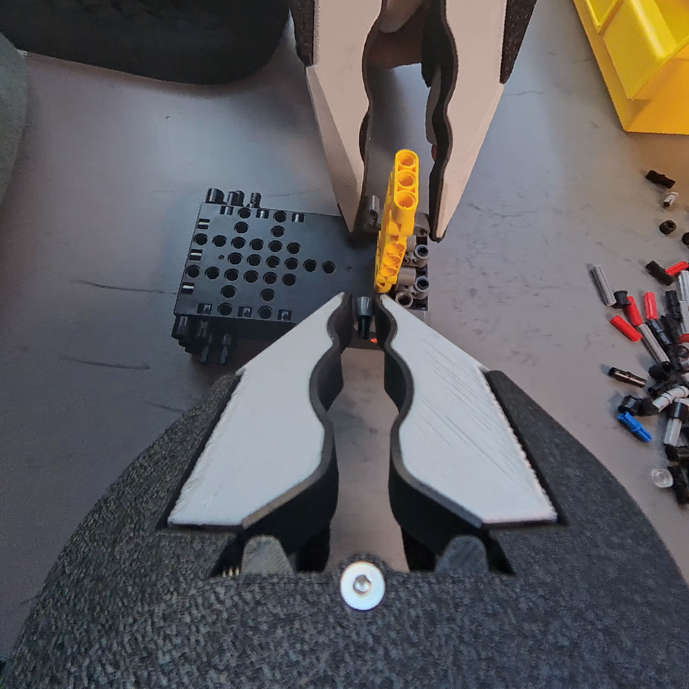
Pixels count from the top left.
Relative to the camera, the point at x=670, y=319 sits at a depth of 0.192 meters.
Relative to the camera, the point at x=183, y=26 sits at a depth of 0.227 meters.
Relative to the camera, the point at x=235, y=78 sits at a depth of 0.239 meters.
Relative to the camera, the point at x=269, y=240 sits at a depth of 0.173 meters.
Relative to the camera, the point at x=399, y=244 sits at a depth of 0.133 meters.
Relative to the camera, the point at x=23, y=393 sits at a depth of 0.170 meters.
